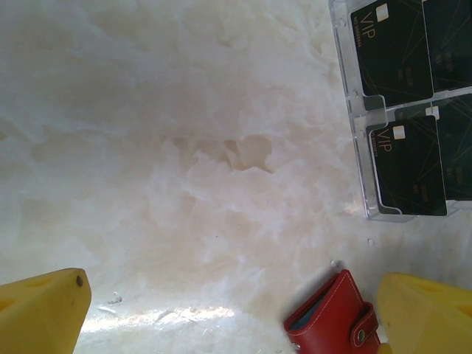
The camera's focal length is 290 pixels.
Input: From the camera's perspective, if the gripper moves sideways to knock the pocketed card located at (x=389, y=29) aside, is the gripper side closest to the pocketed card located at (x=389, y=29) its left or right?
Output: right
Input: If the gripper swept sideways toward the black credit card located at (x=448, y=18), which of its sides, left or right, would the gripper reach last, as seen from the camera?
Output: right
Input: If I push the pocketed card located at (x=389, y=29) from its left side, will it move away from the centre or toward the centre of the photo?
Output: away from the centre
